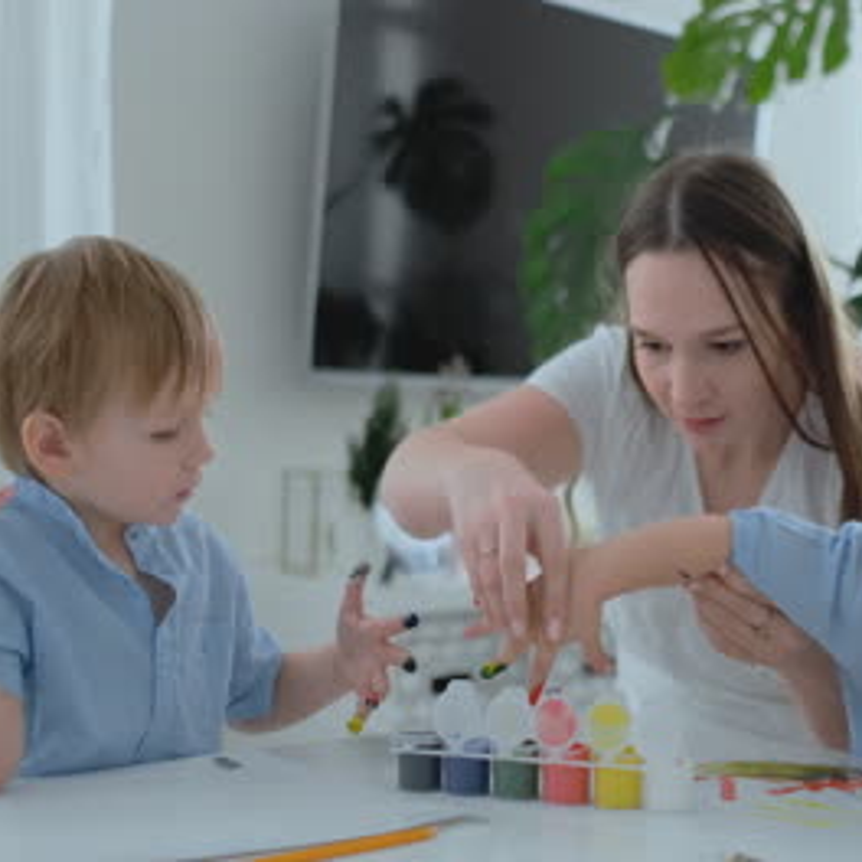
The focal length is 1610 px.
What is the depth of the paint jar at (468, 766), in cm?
104.8
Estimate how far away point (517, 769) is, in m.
1.04
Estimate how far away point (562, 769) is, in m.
1.02
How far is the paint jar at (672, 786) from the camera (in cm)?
100.2
